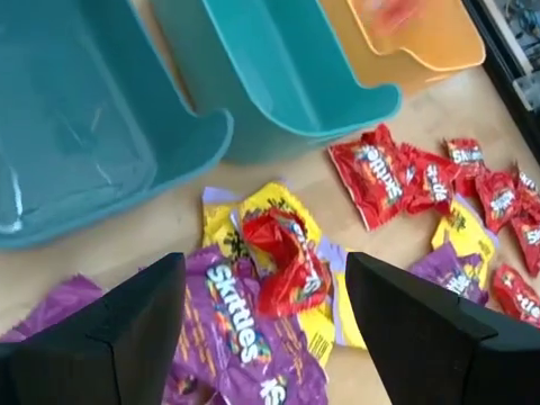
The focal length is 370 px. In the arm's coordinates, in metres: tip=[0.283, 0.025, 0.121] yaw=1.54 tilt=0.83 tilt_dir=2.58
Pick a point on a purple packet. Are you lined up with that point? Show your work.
Purple packet: at (439, 268)
Where the gripper would land if it went straight down: (142, 302)
Offset right in the image ≈ 0.271 m
Offset up in the image ≈ 0.040 m
Image right, in the arm's axes = (cos(yaw), sin(yaw)) = (cos(1.54), sin(1.54)) = (0.031, 1.000)
Image up, in the arm's axes = (-sin(yaw), cos(yaw)) = (-1.000, 0.031)
Move = offset right × image right + offset up × image up = 0.271 × (0.031, 1.000) + 0.040 × (-1.000, 0.031) = (-0.032, 0.272) m
New position = tip + move = (0.283, 0.025) + (-0.032, 0.272) = (0.251, 0.297) m
Distance to move = √((-0.032)² + 0.272²) = 0.274 m
Lined up (within 0.02 m)? 0.274 ≥ 0.02, so no
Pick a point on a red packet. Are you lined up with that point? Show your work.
Red packet: at (369, 162)
Where the gripper would land if it went straight down: (142, 302)
Offset right in the image ≈ 0.185 m
Offset up in the image ≈ 0.126 m
Image right, in the arm's axes = (cos(yaw), sin(yaw)) = (cos(1.54), sin(1.54)) = (0.031, 1.000)
Image up, in the arm's axes = (-sin(yaw), cos(yaw)) = (-1.000, 0.031)
Move = offset right × image right + offset up × image up = 0.185 × (0.031, 1.000) + 0.126 × (-1.000, 0.031) = (-0.120, 0.189) m
New position = tip + move = (0.283, 0.025) + (-0.120, 0.189) = (0.163, 0.214) m
Distance to move = √((-0.120)² + 0.189²) = 0.224 m
Lined up (within 0.02 m)? 0.224 ≥ 0.02, so no
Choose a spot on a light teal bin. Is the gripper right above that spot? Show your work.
Light teal bin: at (262, 62)
Where the gripper would land if it went straight down: (142, 302)
Offset right in the image ≈ 0.086 m
Offset up in the image ≈ 0.207 m
Image right, in the arm's axes = (cos(yaw), sin(yaw)) = (cos(1.54), sin(1.54)) = (0.031, 1.000)
Image up, in the arm's axes = (-sin(yaw), cos(yaw)) = (-1.000, 0.031)
Move = offset right × image right + offset up × image up = 0.086 × (0.031, 1.000) + 0.207 × (-1.000, 0.031) = (-0.204, 0.092) m
New position = tip + move = (0.283, 0.025) + (-0.204, 0.092) = (0.079, 0.117) m
Distance to move = √((-0.204)² + 0.092²) = 0.224 m
Lined up (within 0.02 m)? 0.224 ≥ 0.02, so no
